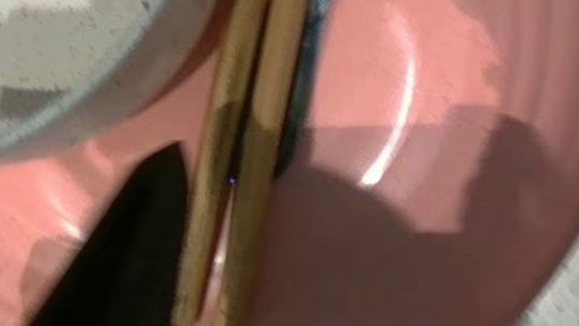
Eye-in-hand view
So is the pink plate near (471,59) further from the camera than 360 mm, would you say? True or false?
false
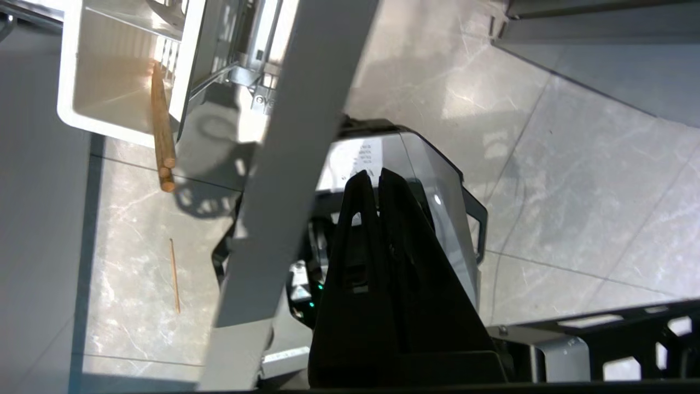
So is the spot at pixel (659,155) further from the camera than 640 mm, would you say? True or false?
true
